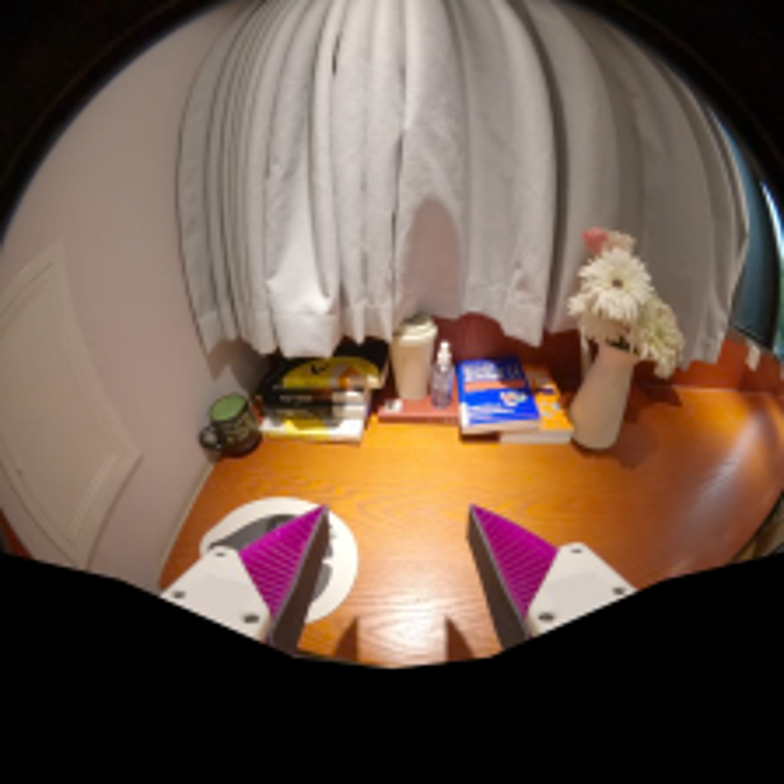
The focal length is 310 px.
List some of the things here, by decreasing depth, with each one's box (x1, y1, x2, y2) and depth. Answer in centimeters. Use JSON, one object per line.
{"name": "black yellow book", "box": [259, 340, 388, 406], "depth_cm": 61.8}
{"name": "blue book", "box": [455, 357, 539, 434], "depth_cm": 57.6}
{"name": "clear spray bottle", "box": [430, 343, 455, 410], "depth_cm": 55.7}
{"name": "white travel cup", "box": [392, 315, 438, 399], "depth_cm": 53.1}
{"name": "orange book", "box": [500, 364, 574, 444], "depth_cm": 51.4}
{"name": "green mug", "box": [200, 392, 262, 455], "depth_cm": 50.8}
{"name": "white flower vase", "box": [570, 343, 640, 452], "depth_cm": 46.9}
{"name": "round white placemat", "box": [200, 497, 357, 623], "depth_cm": 38.0}
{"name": "pink flower", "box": [584, 228, 609, 256], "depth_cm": 33.5}
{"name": "white daisy flower", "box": [578, 248, 654, 322], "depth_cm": 31.7}

